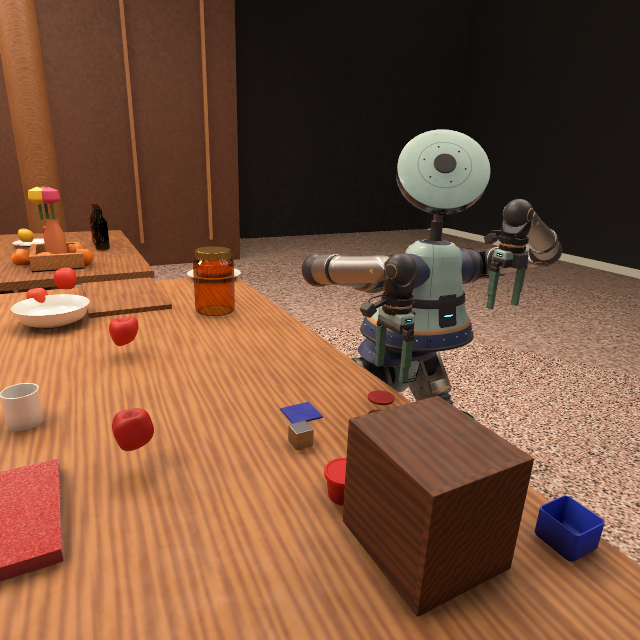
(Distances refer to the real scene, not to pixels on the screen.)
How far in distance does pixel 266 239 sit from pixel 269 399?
6949 millimetres

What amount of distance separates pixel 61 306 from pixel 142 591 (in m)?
1.47

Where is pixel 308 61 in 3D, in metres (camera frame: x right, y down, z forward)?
(-0.183, -4.122, 7.642)

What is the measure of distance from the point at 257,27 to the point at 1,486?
7.78 metres

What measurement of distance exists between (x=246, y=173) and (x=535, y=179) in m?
4.83

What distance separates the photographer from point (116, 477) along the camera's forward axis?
3.256ft

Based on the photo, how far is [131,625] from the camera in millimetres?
688

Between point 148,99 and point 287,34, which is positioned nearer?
point 148,99

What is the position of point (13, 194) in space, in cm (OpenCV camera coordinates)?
(-326.8, -133.8, 511.1)

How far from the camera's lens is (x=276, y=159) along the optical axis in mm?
7891

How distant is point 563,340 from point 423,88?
6485 millimetres

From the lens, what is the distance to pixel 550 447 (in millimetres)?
2528

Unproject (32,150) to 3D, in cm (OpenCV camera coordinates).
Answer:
(-215.2, -126.8, 358.7)

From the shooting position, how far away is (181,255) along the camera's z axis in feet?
20.18

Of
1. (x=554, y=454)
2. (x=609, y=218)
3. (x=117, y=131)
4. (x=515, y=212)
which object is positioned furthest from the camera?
(x=609, y=218)

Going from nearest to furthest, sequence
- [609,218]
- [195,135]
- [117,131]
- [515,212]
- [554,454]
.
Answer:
[515,212]
[554,454]
[117,131]
[195,135]
[609,218]

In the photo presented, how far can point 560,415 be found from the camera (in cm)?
284.8

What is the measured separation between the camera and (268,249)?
7.25 meters

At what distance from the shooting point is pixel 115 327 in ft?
4.90

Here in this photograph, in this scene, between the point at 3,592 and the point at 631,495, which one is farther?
the point at 631,495

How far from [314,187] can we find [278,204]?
28.94 inches

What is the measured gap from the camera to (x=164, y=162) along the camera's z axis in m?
5.71

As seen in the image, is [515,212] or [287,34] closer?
[515,212]
